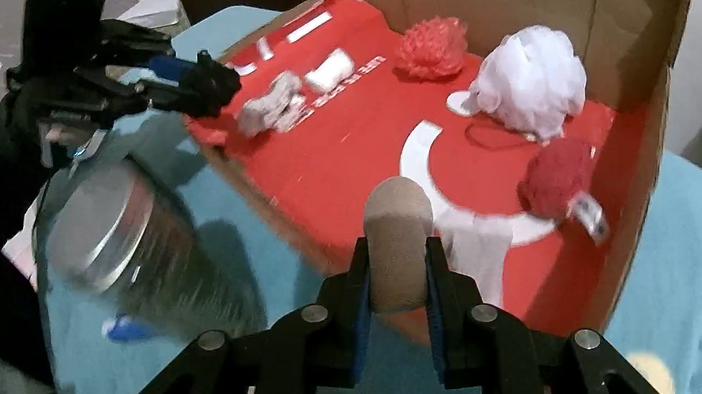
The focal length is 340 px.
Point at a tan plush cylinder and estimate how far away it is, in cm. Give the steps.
Position in the image: (399, 222)
Edge pixels: (367, 244), (424, 244)
Apparent span = 424 - 367 = 57 px
Physical span ≈ 1.9 cm
Depth = focal length × physical span / apparent span = 340 × 1.9 / 57 = 11.3 cm
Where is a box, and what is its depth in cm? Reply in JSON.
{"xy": [621, 14], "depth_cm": 20.5}
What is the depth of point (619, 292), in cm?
10.0
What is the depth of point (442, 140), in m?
0.26
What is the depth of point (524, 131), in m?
0.26
